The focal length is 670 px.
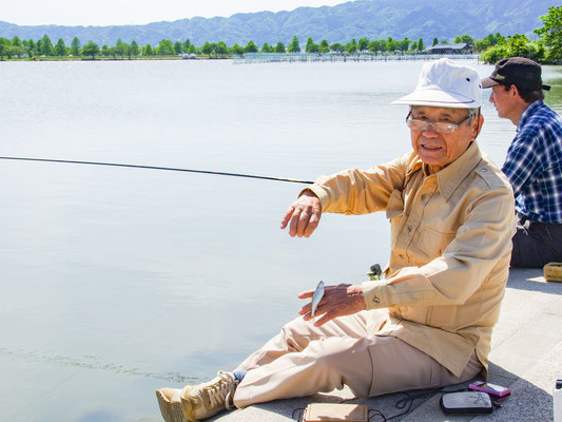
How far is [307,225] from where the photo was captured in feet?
10.2

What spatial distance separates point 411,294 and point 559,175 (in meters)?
2.59

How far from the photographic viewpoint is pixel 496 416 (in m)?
2.90

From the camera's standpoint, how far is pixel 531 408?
294 centimetres

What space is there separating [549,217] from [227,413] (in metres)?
2.98

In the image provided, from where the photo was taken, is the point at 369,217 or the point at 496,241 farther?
the point at 369,217

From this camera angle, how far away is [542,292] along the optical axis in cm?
460

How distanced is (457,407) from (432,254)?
2.20 feet

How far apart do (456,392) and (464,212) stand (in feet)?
2.61

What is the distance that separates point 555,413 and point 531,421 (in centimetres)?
48

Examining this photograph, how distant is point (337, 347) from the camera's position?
301cm

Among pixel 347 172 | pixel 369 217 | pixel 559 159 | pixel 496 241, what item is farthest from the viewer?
pixel 369 217

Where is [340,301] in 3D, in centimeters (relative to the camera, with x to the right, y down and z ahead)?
(24, 36, 273)

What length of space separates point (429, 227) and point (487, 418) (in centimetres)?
86

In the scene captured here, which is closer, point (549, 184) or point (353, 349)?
point (353, 349)

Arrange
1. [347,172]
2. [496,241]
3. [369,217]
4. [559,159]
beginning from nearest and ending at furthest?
[496,241] → [347,172] → [559,159] → [369,217]

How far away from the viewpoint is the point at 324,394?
3259mm

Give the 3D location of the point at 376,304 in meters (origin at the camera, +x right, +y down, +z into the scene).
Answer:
(0.39, 0.38, 2.74)

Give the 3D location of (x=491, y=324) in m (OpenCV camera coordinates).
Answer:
(0.96, 0.51, 3.06)

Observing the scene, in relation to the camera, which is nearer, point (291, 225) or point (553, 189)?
point (291, 225)

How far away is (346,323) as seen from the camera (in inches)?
134

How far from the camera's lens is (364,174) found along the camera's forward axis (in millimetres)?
3511

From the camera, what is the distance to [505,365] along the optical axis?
3.46 metres
